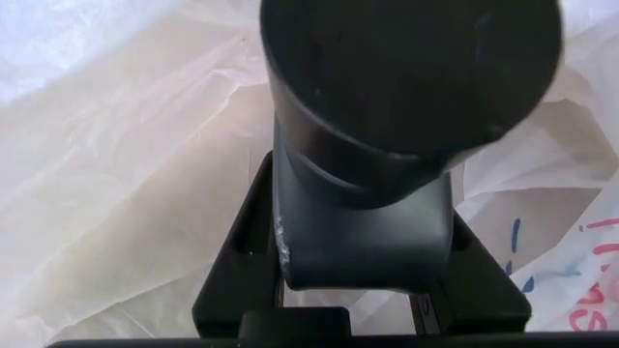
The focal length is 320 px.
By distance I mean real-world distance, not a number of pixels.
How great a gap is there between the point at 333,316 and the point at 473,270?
1.65 inches

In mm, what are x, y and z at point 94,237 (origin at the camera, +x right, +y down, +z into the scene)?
(-97, 29, 141)

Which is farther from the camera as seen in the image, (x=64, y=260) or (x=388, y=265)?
(x=64, y=260)

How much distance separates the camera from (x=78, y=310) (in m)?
0.142

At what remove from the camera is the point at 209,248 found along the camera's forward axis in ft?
0.494

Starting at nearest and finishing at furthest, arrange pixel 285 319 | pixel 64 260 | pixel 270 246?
pixel 285 319 → pixel 270 246 → pixel 64 260

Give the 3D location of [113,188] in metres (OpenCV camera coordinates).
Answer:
(-0.087, 0.007, 0.140)

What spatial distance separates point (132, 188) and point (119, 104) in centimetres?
3.8

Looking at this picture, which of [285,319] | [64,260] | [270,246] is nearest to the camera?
[285,319]

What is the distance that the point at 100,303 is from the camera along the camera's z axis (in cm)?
14.3

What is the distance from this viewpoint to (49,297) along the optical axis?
14.0cm

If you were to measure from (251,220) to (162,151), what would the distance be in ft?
0.249

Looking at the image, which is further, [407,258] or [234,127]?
[234,127]

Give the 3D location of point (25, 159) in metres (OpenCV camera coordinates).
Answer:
(-0.111, -0.005, 0.122)

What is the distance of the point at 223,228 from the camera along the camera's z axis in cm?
15.2

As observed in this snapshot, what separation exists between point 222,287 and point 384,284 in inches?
1.51

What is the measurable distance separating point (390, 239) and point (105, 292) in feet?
0.460

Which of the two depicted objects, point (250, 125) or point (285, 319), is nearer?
point (285, 319)

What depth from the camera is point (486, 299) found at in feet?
0.243

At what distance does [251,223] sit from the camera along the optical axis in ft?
0.305

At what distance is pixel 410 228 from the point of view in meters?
0.067

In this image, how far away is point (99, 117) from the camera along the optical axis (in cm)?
13.1
